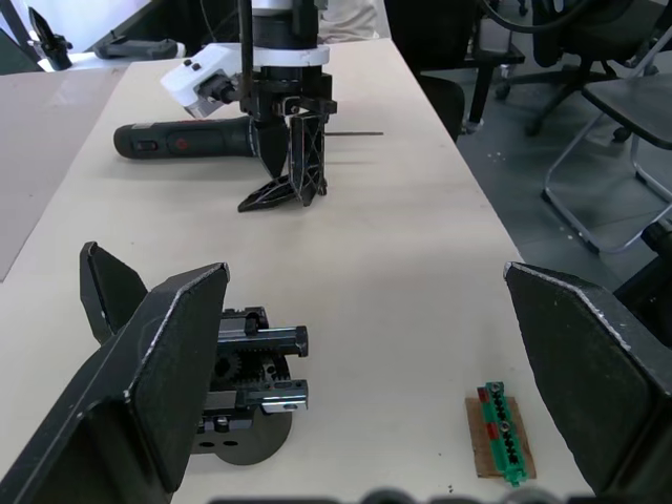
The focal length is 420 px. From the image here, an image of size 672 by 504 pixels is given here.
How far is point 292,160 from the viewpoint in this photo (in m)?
0.33

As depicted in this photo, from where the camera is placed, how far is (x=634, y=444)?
6.2 centimetres

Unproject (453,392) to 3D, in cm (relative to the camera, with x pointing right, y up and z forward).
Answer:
(6.7, -8.1, 23.4)

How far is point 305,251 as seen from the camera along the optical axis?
321mm

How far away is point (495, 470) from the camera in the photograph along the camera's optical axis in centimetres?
20.2

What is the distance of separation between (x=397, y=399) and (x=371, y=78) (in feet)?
1.42

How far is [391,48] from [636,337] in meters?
0.62

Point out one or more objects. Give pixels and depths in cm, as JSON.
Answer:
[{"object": "electric screwdriver", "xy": [190, 140], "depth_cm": 38.9}]

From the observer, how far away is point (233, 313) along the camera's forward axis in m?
0.20

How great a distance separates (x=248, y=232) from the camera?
0.34 metres

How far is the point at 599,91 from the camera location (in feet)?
3.05

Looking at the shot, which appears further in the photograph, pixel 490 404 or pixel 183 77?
pixel 183 77

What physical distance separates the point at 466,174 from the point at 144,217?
294mm

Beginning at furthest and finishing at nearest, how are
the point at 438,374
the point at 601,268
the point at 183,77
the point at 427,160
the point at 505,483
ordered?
1. the point at 601,268
2. the point at 427,160
3. the point at 183,77
4. the point at 438,374
5. the point at 505,483

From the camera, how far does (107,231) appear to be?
357 millimetres

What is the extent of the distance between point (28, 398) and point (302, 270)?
0.629 ft

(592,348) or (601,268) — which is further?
(601,268)

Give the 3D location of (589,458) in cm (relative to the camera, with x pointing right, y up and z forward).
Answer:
(4.5, -3.7, 7.1)
